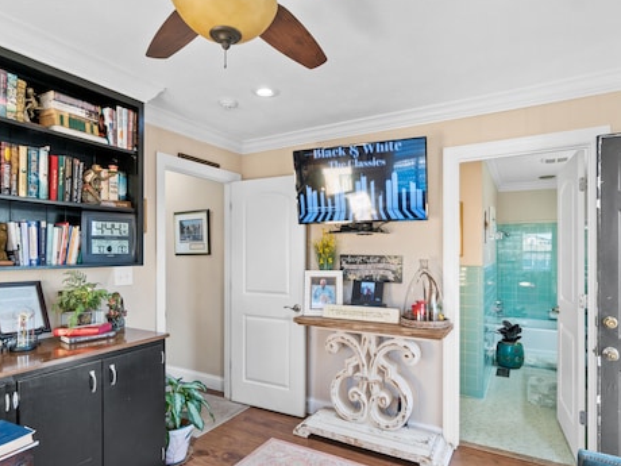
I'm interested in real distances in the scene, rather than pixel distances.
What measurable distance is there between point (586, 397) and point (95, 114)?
342 centimetres

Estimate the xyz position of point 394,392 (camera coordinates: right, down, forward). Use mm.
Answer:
(644, 1215, 2936)

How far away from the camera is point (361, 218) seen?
298 centimetres

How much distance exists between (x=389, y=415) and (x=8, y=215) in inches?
109

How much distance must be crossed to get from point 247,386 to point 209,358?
2.13 ft

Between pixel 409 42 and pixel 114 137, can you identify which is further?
pixel 114 137

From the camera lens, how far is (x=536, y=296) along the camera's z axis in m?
5.66

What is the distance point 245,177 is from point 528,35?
255cm

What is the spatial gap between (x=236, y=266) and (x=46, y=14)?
2.28 metres

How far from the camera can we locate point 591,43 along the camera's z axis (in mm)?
2010

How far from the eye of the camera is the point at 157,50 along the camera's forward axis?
1501 millimetres

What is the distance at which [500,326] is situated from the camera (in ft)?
17.7

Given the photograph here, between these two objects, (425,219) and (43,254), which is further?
(425,219)

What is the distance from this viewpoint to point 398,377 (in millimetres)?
2757

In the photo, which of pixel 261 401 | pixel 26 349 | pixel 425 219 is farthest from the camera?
pixel 261 401

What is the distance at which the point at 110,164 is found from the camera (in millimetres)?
2523

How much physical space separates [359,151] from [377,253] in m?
0.80

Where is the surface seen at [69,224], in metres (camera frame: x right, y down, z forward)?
(-1.37, -0.04, 2.25)

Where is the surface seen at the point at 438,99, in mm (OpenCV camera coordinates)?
(882, -918, 2730)

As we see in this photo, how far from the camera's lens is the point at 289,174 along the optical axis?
350cm

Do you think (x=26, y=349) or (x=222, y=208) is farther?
(x=222, y=208)

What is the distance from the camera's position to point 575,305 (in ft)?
8.41

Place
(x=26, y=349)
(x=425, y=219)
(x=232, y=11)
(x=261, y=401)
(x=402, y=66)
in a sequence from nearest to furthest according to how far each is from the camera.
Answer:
(x=232, y=11) < (x=26, y=349) < (x=402, y=66) < (x=425, y=219) < (x=261, y=401)
